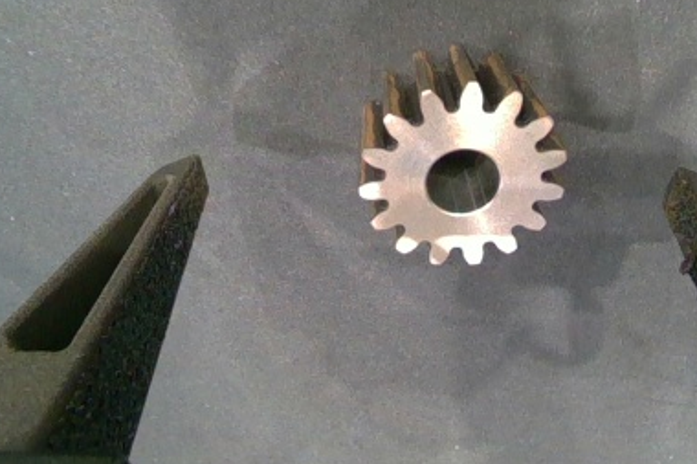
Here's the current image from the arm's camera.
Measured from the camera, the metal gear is 130 mm away.
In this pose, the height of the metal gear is 25 mm.
